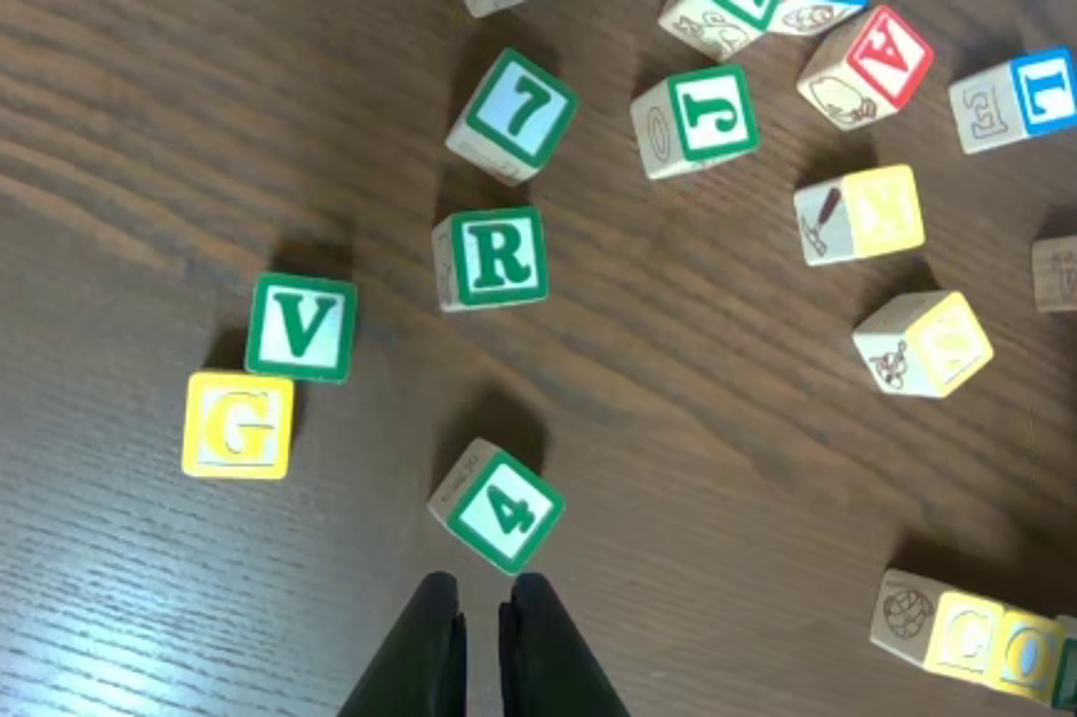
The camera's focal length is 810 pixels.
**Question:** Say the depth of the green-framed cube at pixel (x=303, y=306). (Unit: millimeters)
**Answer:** Roughly 242 millimeters.

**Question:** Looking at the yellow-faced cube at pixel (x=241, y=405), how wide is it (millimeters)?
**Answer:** Roughly 30 millimeters.

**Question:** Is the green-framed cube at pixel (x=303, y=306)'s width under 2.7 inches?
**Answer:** Yes.

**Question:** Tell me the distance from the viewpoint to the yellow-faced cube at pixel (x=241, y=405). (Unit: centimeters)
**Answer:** Roughly 23.7 centimeters.

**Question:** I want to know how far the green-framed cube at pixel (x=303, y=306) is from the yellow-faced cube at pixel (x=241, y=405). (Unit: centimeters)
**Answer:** Roughly 3.4 centimeters.

